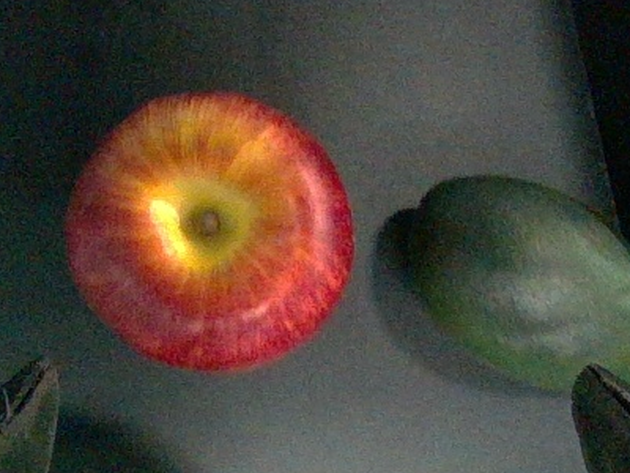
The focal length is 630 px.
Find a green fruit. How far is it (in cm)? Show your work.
Position in the image: (539, 279)
Endpoints: (482, 360), (603, 218)
Span in the image = sqrt((603 - 482)^2 + (360 - 218)^2) = 187 px
True span ≈ 5.6 cm
Depth = focal length * true span / span in the image = 630 * 5.6 / 187 = 18.9 cm
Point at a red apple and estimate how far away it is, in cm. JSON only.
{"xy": [210, 229], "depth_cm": 15.7}
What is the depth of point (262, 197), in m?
0.157
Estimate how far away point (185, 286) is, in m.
0.156
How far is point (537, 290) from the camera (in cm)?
17.9
